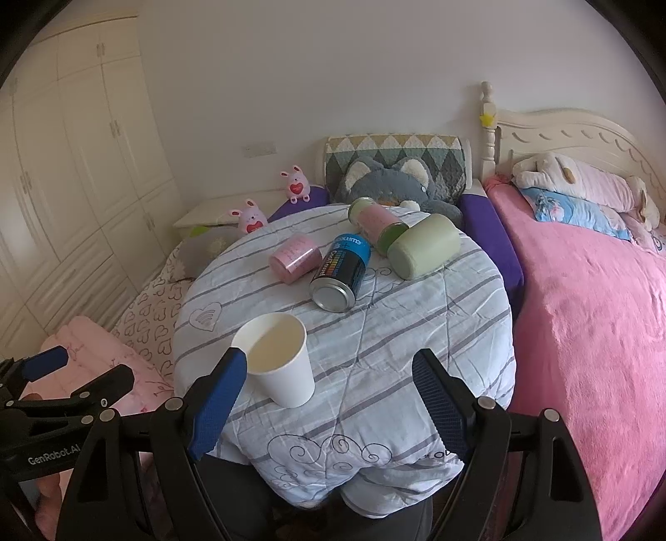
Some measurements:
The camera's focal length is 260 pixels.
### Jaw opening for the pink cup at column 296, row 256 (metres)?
I'd put it at 0.078 metres.

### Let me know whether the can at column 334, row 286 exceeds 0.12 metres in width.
no

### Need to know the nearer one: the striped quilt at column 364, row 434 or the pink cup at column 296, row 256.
It's the striped quilt.

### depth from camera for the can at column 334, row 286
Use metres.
The camera is 0.322 metres from the can at column 334, row 286.

